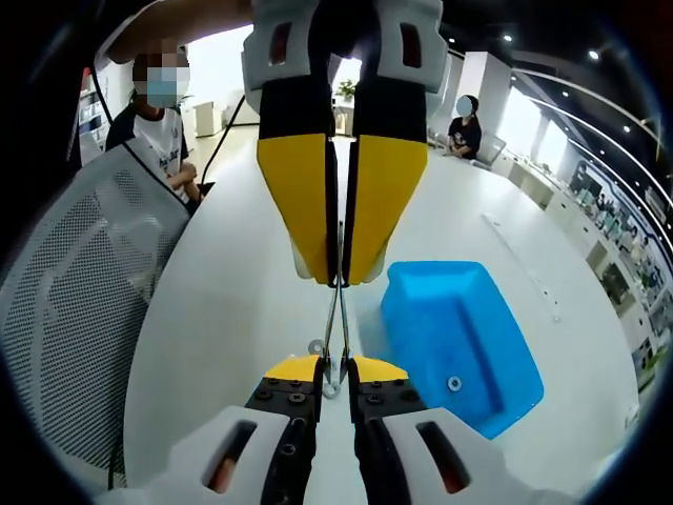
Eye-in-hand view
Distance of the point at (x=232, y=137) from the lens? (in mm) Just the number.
3077

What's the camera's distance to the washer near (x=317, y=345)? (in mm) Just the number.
183

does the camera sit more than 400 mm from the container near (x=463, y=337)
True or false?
False.

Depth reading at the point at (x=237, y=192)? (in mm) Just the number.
351

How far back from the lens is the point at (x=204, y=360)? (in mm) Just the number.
151

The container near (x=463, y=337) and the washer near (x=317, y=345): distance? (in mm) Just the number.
153

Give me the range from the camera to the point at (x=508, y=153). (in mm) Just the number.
2277

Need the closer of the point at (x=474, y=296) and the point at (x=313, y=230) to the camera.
point at (x=313, y=230)

